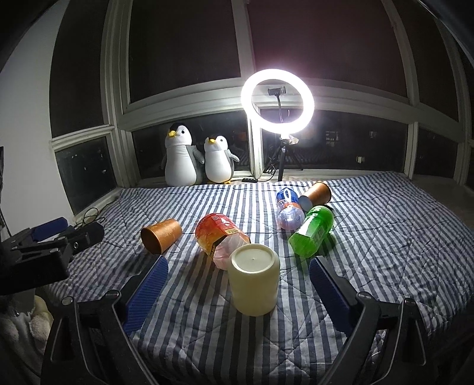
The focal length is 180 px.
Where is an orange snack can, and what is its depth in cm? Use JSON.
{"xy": [221, 237], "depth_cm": 31.1}
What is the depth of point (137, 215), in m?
0.577
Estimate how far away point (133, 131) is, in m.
0.846
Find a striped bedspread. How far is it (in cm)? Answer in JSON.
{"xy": [385, 237], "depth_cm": 34.4}
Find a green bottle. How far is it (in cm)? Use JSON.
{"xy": [312, 234], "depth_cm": 32.6}
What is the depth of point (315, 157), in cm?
80.2
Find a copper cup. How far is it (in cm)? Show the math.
Pixel: (161, 235)
Opposite edges: (157, 222), (167, 250)
Span in pixels = √((167 − 157)² + (250 − 222)²) = 30 px
Actual span ≈ 6.6 cm
Distance from the camera = focal length × actual span ÷ span in pixels = 180 × 6.6 ÷ 30 = 39.6 cm
